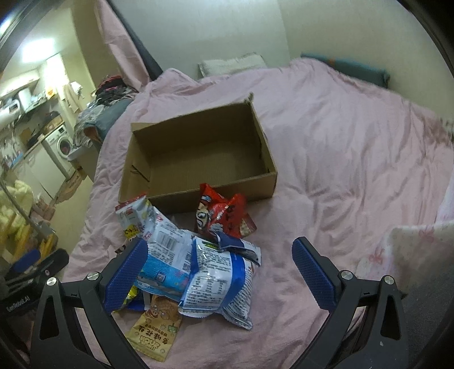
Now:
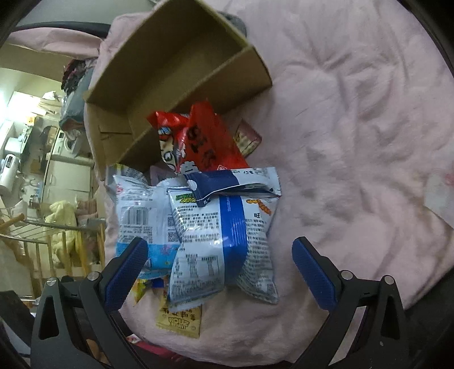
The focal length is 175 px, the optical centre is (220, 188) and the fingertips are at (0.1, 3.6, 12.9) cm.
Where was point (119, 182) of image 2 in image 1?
[159, 213]
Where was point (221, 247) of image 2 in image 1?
[231, 276]
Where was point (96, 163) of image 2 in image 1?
[118, 186]
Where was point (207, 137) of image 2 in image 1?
[234, 215]
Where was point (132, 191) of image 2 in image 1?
[169, 224]
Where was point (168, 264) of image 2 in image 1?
[177, 285]
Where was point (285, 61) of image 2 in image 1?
[286, 184]
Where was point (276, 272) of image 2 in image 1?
[252, 308]
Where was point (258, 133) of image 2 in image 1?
[255, 225]
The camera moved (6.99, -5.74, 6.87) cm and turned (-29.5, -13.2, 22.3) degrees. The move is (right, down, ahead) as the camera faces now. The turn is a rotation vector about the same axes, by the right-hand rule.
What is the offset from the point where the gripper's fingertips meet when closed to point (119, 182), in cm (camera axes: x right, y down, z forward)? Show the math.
Same point in image 1: (159, 213)
Lens distortion: too large to triangulate
Depth ≈ 15.7 cm
Right of the camera ≈ -10.2 cm
Down from the camera ≈ -0.6 cm
From the fingertips = (right, down, depth) - fingertips = (-10.2, -0.6, 15.7) - (0.1, 3.6, 12.9) = (-10.3, -4.2, 2.8) cm
Would the fingertips close on that exact spot? no
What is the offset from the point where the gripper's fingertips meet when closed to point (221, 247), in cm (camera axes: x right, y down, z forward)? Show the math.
Same point in image 1: (231, 276)
Lens distortion: too large to triangulate
Depth ≈ 11.9 cm
Right of the camera = (x - centre x) * depth / focal length = (221 - 220) * 11.9 / 175 = 0.1 cm
Down from the camera = (y - centre y) * depth / focal length = (247 - 188) * 11.9 / 175 = 4.0 cm
From the fingertips = (right, down, depth) - fingertips = (0.1, 4.0, 11.9) - (0.1, 3.6, 12.9) = (0.0, 0.4, -1.0) cm
Would the fingertips close on that exact spot? yes
